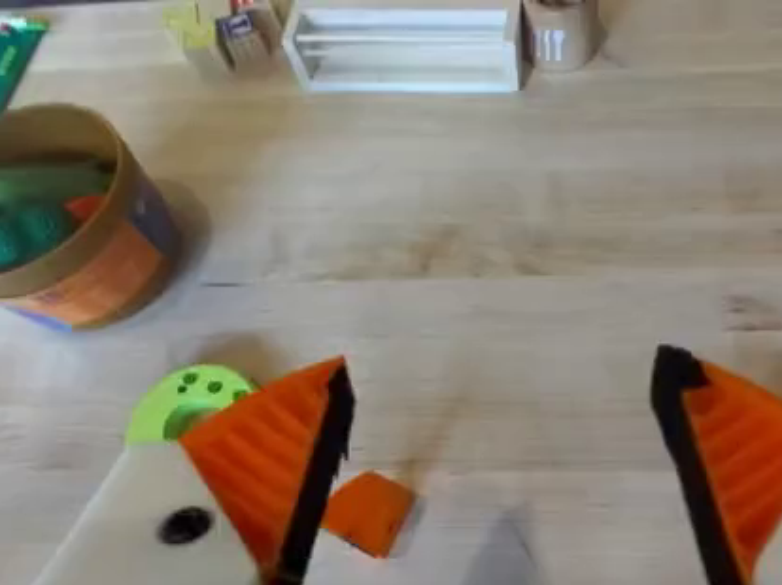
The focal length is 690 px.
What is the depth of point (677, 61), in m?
0.552
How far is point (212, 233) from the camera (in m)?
0.515
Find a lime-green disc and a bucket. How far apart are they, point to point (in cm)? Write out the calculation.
Lime-green disc: at (193, 395), depth ≈ 44.0 cm
Bucket: at (101, 274), depth ≈ 44.7 cm
Difference across the image ≈ 10.0 cm
Depth difference = 44.7 - 44.0 = 0.7 cm
Distance = √(difference across the image² + depth difference²) = √(10.0² + 0.7²) = 10.0 cm
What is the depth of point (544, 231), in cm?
49.4
